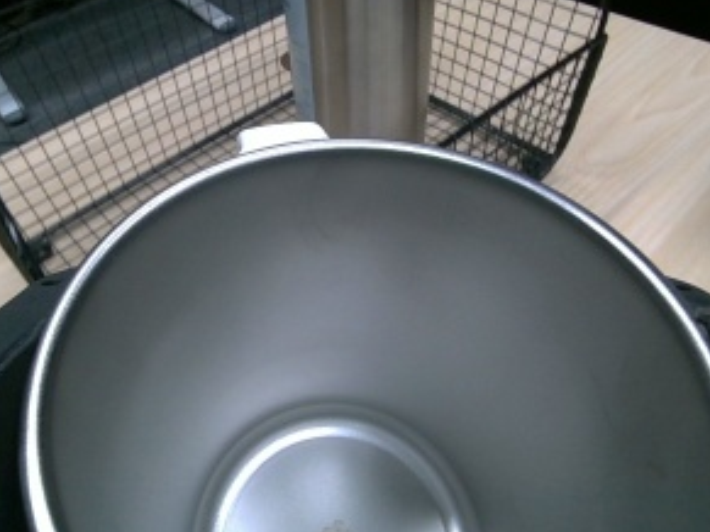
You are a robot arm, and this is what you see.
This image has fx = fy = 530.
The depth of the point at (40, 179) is 384 mm.
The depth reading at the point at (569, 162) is 392 mm.
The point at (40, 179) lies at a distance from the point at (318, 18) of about 254 mm.
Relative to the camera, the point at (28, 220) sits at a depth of 358 mm.
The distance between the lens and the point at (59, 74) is 1580 mm.
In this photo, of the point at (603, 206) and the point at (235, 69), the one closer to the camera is the point at (603, 206).
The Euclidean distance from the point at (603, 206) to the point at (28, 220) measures 397 mm.
